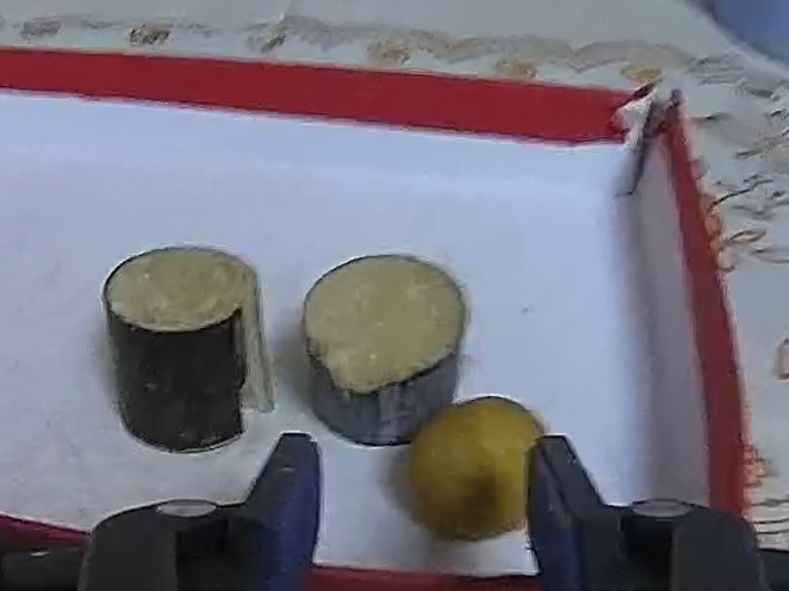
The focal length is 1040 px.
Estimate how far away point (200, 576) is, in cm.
9.1
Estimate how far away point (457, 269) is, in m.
0.291
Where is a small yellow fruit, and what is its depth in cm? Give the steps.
Pixel: (469, 465)
Endpoints: (454, 541), (482, 397)
Size in the image = √((482 - 454)² + (541 - 397)²) = 147 px
Actual size ≈ 2.9 cm
Depth = focal length · actual size / size in the image = 1040 · 2.9 / 147 = 20.5 cm
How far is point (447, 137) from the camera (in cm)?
32.6
